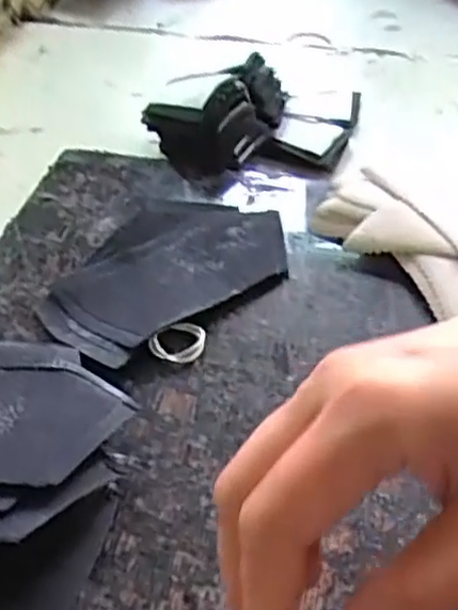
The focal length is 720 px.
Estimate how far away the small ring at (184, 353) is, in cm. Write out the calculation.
Edges: (147, 343), (205, 343)
Actual size ≈ 2.9 cm
Size in pixels = 205 - 147 = 58 px
Depth = focal length * actual size / size in pixels = 720 * 2.9 / 58 = 36.0 cm
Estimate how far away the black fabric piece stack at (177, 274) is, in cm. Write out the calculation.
Edges: (53, 338), (275, 211)
Actual size ≈ 14.1 cm
Size in pixels = sqrt((275 - 53)^2 + (338 - 211)^2) = 256 px
Depth = focal length * actual size / size in pixels = 720 * 14.1 / 256 = 39.7 cm
